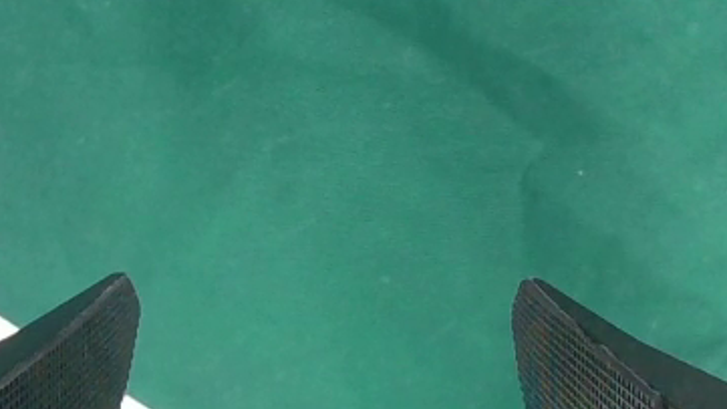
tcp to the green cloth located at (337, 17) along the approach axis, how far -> About 107 millimeters.
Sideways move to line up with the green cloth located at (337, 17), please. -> 3 millimeters right to line up with the green cloth located at (337, 17).
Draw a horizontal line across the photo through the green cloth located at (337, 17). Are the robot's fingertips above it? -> No.
